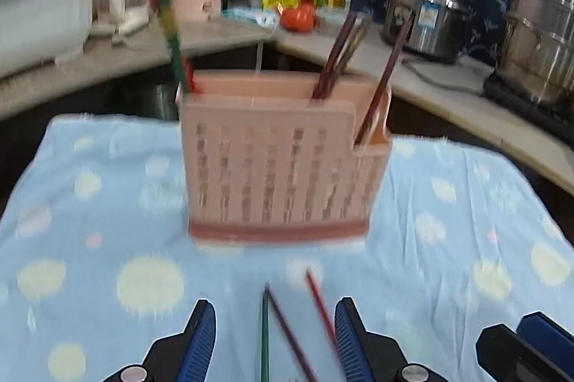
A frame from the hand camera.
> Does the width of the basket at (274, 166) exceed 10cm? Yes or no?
Yes.
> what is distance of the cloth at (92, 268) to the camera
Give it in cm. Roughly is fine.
Somewhere near 30cm.
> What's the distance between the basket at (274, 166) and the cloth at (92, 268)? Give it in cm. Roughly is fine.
My estimate is 19cm.
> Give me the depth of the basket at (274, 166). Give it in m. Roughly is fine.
It's roughly 0.29m from the lens.
